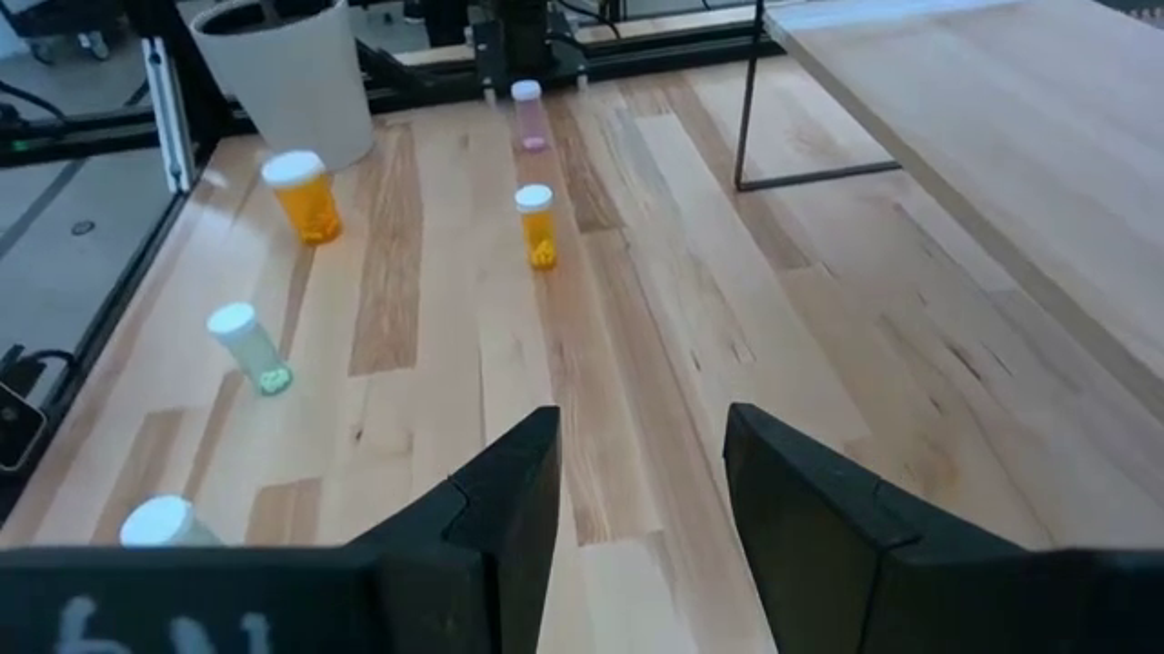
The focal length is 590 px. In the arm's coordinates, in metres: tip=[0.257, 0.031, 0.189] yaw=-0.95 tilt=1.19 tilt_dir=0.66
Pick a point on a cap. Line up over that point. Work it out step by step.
Cap: at (159, 524)
Where the gripper would land: below the image
Offset right in the image ≈ -0.214 m
Offset up in the image ≈ 0.062 m
Image right, in the arm's axes = (cos(yaw), sin(yaw)) = (cos(-0.95), sin(-0.95)) = (0.582, -0.813)
Image up, in the arm's axes = (-sin(yaw), cos(yaw)) = (0.813, 0.582)
Move = offset right · image right + offset up · image up = -0.214 · (0.582, -0.813) + 0.062 · (0.813, 0.582) = (-0.074, 0.210) m
Goal = tip + move = (0.257, 0.031) + (-0.074, 0.210) = (0.183, 0.241) m
Distance to move = √((-0.074)² + 0.210²) = 0.223 m
Already lined up (within 0.02 m)? 0.223 ≥ 0.02, so no
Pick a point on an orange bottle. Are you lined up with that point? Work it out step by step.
Orange bottle: at (297, 178)
Where the gripper would land: below the image
Offset right in the image ≈ -0.252 m
Offset up in the image ≈ 0.350 m
Image right, in the arm's axes = (cos(yaw), sin(yaw)) = (cos(-0.95), sin(-0.95)) = (0.582, -0.813)
Image up, in the arm's axes = (-sin(yaw), cos(yaw)) = (0.813, 0.582)
Move = offset right · image right + offset up · image up = -0.252 · (0.582, -0.813) + 0.350 · (0.813, 0.582) = (0.138, 0.409) m
Goal = tip + move = (0.257, 0.031) + (0.138, 0.409) = (0.395, 0.440) m
Distance to move = √(0.138² + 0.409²) = 0.432 m
Lined up (within 0.02 m)? 0.432 ≥ 0.02, so no
